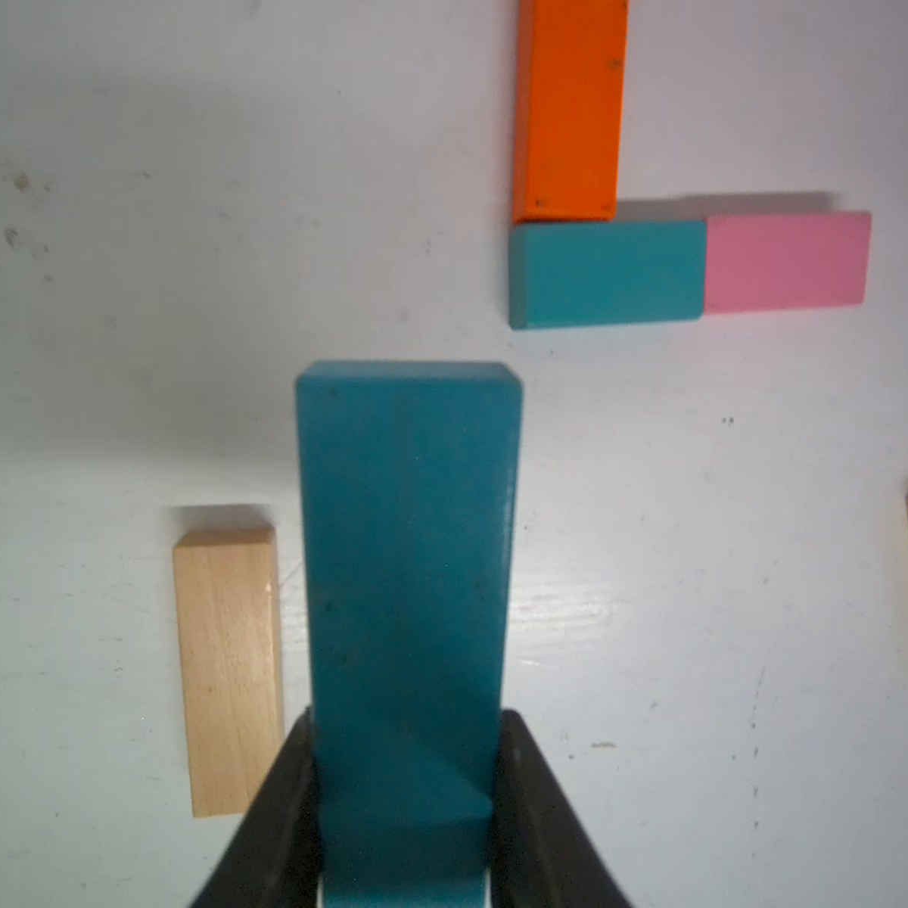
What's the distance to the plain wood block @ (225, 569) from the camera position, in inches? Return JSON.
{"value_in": 6.2}
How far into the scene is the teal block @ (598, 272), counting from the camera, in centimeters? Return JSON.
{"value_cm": 15.5}
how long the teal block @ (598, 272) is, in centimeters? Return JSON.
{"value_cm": 6.2}
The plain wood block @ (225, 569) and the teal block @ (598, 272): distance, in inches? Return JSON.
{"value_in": 5.6}
